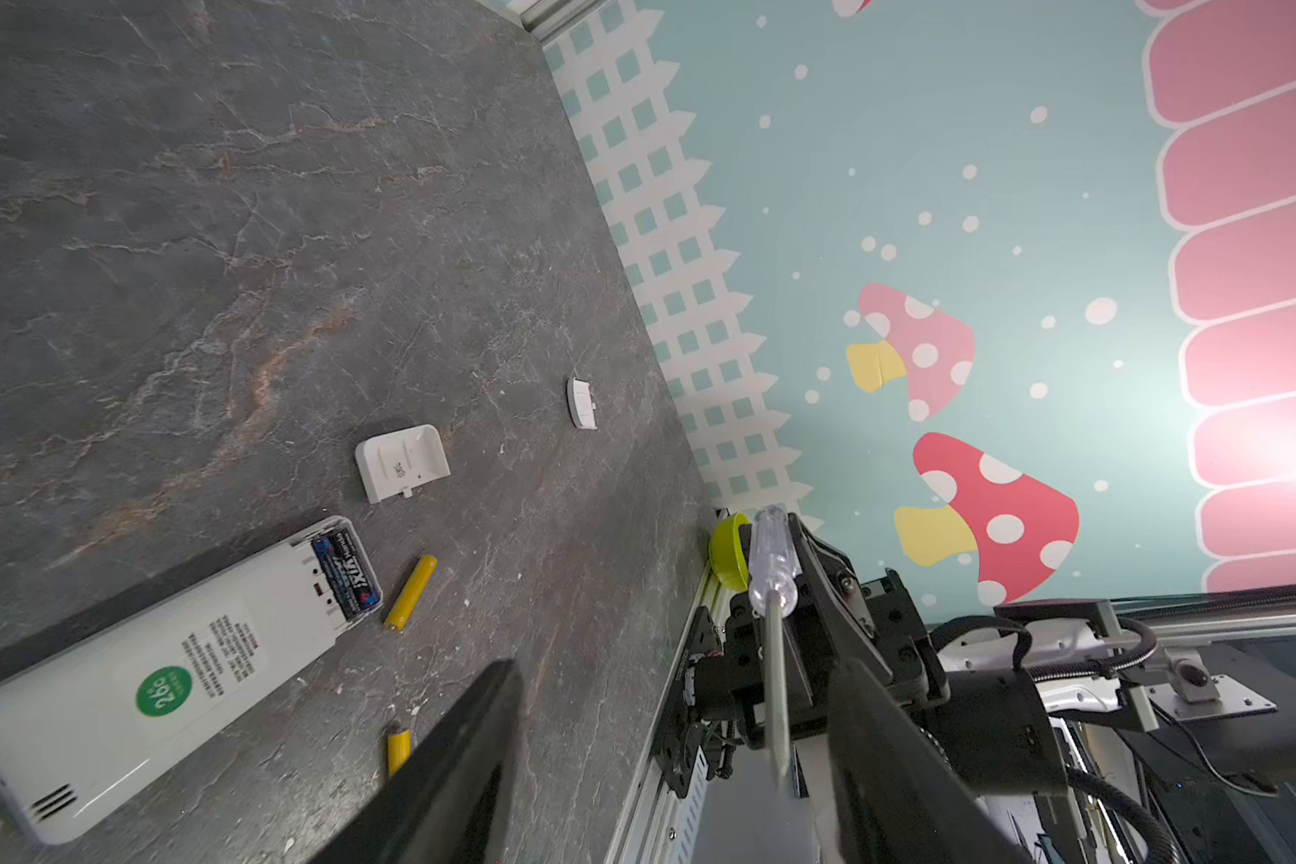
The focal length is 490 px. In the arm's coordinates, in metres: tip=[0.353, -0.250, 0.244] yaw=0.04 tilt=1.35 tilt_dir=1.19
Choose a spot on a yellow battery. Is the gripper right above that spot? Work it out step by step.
Yellow battery: at (411, 592)
Going straight down, the gripper lands at: (130, 749)
Gap right in the image ~ 0.094 m
Gap up in the image ~ 0.078 m
Image right, in the arm's axes = (cos(yaw), sin(yaw)) = (cos(0.04), sin(0.04)) = (0.999, 0.040)
Image up, in the arm's axes = (-sin(yaw), cos(yaw)) = (-0.040, 0.999)
Move = gap right * image right + gap up * image up = 0.094 * (0.999, 0.040) + 0.078 * (-0.040, 0.999) = (0.091, 0.082) m
Goal = tip + move = (0.353, -0.250) + (0.091, 0.082) = (0.444, -0.168) m
Distance to move = sqrt(0.091**2 + 0.082**2) = 0.122 m
Lined up (within 0.02 m)? 0.122 >= 0.02, so no
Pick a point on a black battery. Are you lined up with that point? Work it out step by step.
Black battery: at (350, 568)
Going straight down, the gripper lands at: (130, 749)
Gap right in the image ~ 0.052 m
Gap up in the image ~ 0.078 m
Image right, in the arm's axes = (cos(yaw), sin(yaw)) = (cos(0.04), sin(0.04)) = (0.999, 0.040)
Image up, in the arm's axes = (-sin(yaw), cos(yaw)) = (-0.040, 0.999)
Move = gap right * image right + gap up * image up = 0.052 * (0.999, 0.040) + 0.078 * (-0.040, 0.999) = (0.049, 0.080) m
Goal = tip + move = (0.353, -0.250) + (0.049, 0.080) = (0.402, -0.170) m
Distance to move = sqrt(0.049**2 + 0.080**2) = 0.094 m
Lined up (within 0.02 m)? 0.094 >= 0.02, so no
